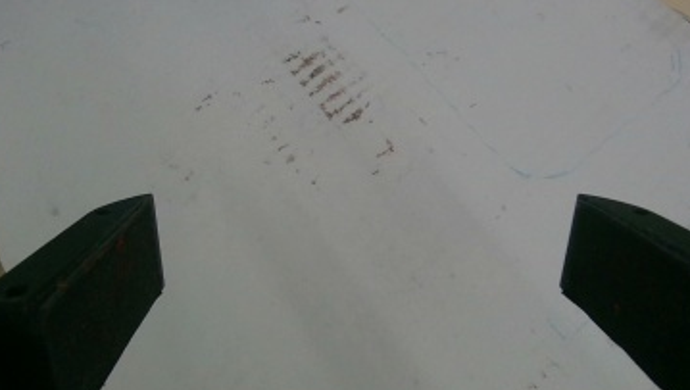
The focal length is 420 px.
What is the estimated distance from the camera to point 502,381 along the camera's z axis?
9.55 inches

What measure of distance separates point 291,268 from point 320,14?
0.645 ft

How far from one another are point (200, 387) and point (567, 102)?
0.31m

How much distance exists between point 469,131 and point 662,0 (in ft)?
0.68

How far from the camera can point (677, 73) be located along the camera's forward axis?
319mm

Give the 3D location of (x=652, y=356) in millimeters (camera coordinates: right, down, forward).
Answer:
(55, 29, 79)

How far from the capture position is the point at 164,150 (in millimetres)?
276

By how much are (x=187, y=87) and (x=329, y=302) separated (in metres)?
0.18

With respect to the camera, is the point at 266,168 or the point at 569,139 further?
the point at 569,139

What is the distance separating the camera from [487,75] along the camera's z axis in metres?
0.31

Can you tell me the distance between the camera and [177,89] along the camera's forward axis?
29.1 cm

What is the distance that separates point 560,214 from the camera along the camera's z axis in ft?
0.91

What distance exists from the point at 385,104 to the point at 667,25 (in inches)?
9.22

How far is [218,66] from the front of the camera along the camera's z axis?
0.982 ft

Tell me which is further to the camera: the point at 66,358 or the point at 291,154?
the point at 291,154

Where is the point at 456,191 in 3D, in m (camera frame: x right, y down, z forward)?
(0.073, -0.003, 0.279)

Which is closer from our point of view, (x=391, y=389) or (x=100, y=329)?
(x=100, y=329)

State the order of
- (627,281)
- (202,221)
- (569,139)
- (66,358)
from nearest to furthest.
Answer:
(66,358)
(627,281)
(202,221)
(569,139)

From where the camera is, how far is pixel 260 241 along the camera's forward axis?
10.24 inches

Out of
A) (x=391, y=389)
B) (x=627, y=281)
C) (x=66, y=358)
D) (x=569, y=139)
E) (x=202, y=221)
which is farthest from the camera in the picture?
(x=569, y=139)

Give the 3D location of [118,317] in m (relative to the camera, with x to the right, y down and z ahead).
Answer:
(-0.041, 0.022, 0.073)

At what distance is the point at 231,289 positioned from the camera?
0.25 metres

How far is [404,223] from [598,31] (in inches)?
8.76
